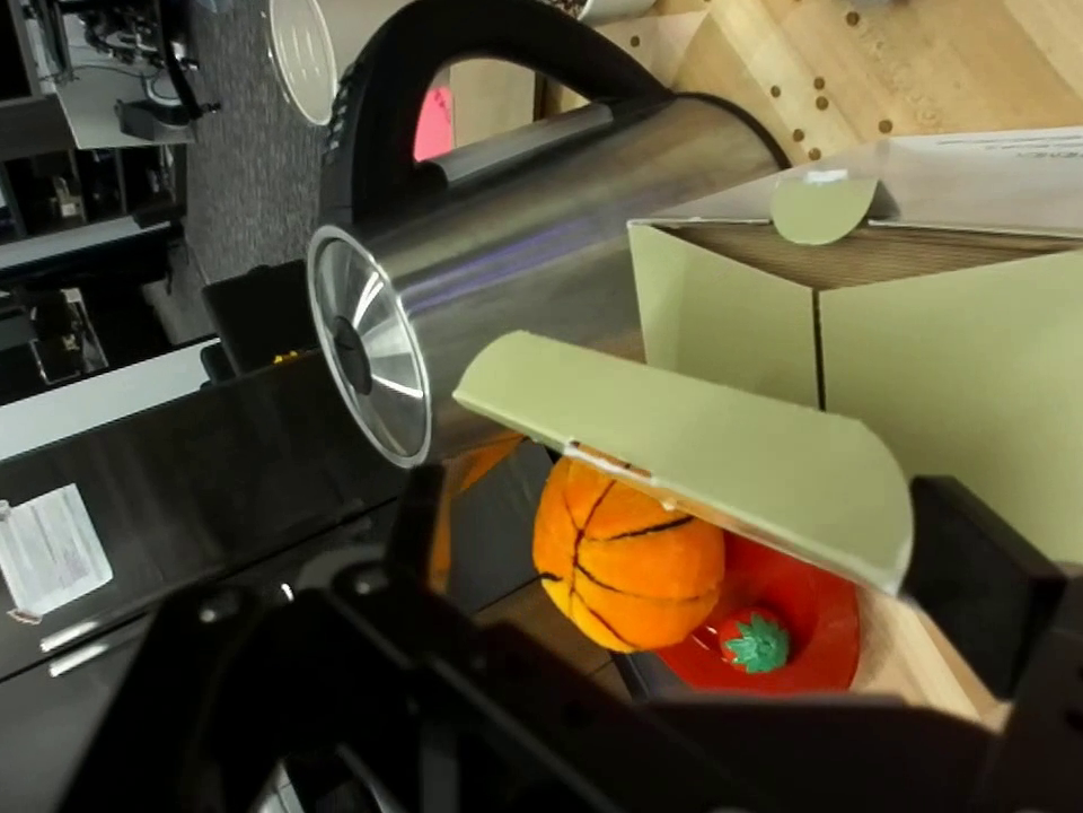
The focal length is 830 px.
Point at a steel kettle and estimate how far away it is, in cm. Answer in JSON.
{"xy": [470, 241], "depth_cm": 35.8}
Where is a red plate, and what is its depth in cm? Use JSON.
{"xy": [781, 585], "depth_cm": 52.9}
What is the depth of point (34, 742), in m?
1.959
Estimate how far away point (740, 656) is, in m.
0.536
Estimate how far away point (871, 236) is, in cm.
22.3
